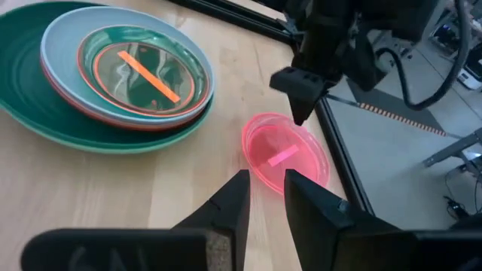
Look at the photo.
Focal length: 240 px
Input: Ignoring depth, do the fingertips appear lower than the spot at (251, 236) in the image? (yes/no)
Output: no
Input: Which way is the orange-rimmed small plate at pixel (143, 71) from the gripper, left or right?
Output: left
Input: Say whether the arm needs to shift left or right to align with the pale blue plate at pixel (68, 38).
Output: left
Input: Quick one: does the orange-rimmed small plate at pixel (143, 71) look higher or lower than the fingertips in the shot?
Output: higher
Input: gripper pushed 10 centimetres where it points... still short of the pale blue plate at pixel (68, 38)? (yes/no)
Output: yes
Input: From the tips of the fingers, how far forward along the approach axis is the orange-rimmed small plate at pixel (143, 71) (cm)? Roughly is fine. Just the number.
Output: 23
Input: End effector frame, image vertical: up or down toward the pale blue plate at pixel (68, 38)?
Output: up
